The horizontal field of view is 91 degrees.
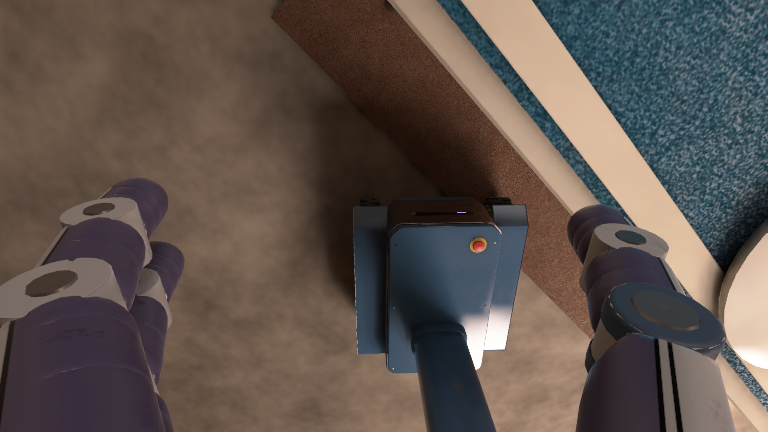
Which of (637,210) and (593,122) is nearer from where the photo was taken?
(593,122)

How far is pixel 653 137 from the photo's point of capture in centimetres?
43.1

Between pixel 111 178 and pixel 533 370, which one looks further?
pixel 533 370

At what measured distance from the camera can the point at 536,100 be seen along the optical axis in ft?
1.33

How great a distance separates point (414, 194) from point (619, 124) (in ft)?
2.89

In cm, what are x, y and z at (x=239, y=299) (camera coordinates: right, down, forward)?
(-54.5, 31.5, 141.9)

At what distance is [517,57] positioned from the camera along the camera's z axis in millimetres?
384

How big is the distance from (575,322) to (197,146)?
155.5 centimetres

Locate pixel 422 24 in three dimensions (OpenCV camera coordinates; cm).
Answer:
(3.9, -19.3, 38.0)

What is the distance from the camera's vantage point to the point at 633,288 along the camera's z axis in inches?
3.28

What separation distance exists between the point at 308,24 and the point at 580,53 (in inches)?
33.92

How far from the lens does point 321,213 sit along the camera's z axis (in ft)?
4.25

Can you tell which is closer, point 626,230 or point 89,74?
point 626,230

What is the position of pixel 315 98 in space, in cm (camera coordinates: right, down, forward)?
(-20.8, -35.6, 114.2)

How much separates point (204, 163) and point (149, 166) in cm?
17.3

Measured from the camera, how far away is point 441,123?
3.875ft

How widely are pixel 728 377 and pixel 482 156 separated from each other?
2.645ft

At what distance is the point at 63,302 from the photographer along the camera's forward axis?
2.40 inches

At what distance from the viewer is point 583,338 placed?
5.208 ft

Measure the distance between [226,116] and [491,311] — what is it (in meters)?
1.05

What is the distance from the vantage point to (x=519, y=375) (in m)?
1.66

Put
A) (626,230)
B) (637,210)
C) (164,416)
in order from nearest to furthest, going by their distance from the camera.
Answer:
(164,416), (626,230), (637,210)

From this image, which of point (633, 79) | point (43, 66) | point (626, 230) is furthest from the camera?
point (43, 66)
